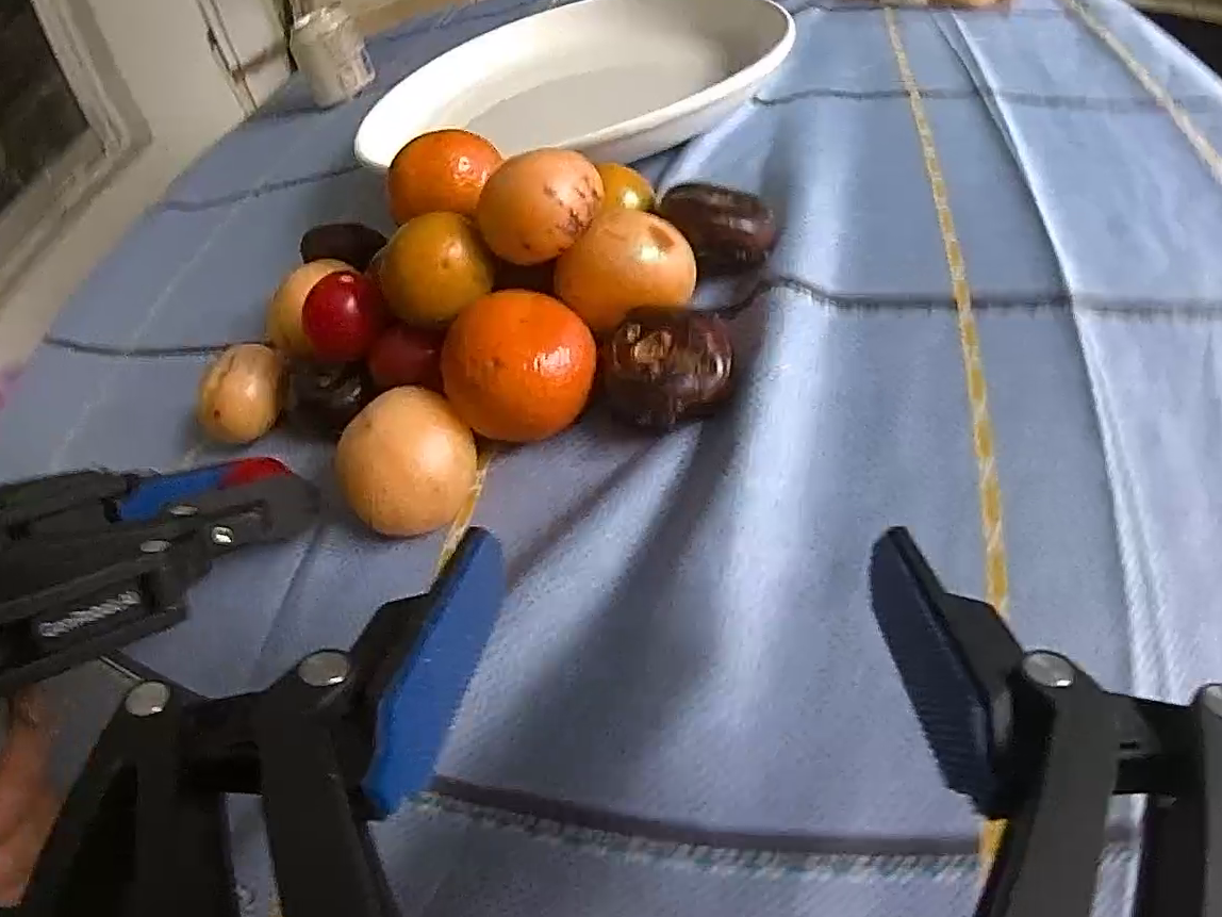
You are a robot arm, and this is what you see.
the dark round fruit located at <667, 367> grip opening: 4 cm
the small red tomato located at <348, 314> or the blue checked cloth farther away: The small red tomato
